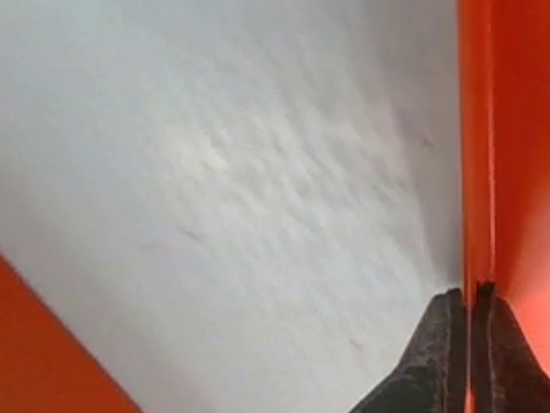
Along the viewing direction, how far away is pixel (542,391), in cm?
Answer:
approximately 9.5 cm
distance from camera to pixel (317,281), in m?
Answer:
approximately 0.160 m
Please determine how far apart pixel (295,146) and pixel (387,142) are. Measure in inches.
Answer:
approximately 0.6 in
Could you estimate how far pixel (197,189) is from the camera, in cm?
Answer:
approximately 15.3 cm
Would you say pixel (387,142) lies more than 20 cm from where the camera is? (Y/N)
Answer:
N
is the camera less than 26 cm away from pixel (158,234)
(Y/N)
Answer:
Y
